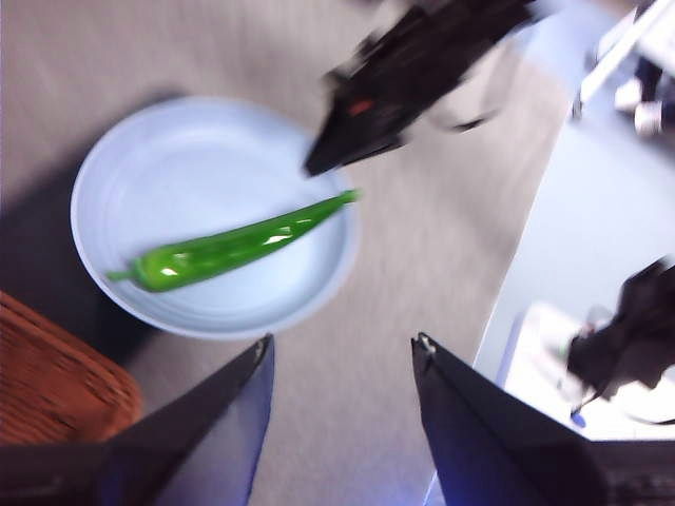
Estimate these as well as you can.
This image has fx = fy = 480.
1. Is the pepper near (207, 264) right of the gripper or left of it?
left
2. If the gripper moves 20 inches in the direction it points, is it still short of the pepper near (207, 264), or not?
no
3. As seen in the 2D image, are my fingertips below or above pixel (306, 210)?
The fingertips appear below pixel (306, 210) in the 2D image.
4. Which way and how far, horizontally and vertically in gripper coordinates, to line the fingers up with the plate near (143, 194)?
The gripper should go 18.0 centimeters left and 2.9 centimeters down.
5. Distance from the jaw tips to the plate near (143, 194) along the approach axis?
30.7 centimeters forward.
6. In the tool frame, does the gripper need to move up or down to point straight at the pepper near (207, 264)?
Shift down.
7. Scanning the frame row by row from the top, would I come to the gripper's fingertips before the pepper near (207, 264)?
No.
